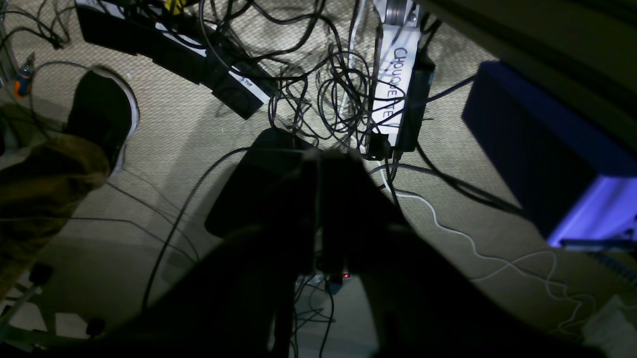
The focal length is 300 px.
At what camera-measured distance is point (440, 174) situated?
73.8cm

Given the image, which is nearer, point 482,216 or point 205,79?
point 205,79

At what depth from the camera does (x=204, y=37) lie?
1.702 ft

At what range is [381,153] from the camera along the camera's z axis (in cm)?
62.1

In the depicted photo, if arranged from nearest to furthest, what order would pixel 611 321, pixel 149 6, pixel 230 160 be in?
pixel 149 6 → pixel 230 160 → pixel 611 321

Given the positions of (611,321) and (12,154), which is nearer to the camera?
(12,154)

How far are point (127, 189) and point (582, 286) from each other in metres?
1.465

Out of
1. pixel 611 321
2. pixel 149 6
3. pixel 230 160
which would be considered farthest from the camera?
pixel 611 321

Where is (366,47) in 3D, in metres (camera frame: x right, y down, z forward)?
(0.087, -0.235, 0.533)

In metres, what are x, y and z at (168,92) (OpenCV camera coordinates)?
(-0.300, -0.172, 0.611)

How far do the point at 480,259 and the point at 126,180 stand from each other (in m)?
1.039

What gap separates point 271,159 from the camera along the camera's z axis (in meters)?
0.691

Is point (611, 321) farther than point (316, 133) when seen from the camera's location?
Yes

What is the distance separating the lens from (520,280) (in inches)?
38.22

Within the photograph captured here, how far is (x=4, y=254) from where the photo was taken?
0.455 metres

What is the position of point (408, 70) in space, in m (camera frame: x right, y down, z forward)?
(0.158, -0.188, 0.514)

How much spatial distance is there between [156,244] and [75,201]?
38.2cm

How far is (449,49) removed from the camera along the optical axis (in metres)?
0.562

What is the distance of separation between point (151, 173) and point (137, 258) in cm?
37.3

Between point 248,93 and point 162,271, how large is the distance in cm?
72.9

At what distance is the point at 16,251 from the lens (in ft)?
1.537

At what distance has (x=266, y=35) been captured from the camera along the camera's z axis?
21.04 inches

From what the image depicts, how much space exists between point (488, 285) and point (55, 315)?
1.688 metres
